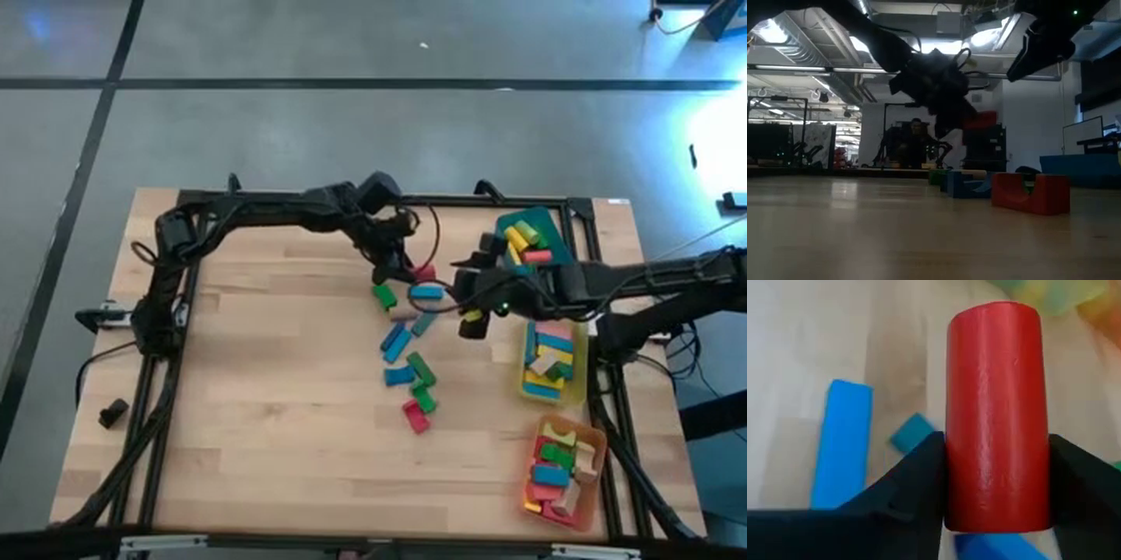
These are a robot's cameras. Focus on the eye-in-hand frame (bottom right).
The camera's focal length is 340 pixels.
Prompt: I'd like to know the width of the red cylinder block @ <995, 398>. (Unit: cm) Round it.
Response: Maybe 3 centimeters.

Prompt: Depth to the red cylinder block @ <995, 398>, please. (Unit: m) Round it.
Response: 0.09 meters.

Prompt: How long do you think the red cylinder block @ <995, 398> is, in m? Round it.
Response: That's around 0.06 meters.

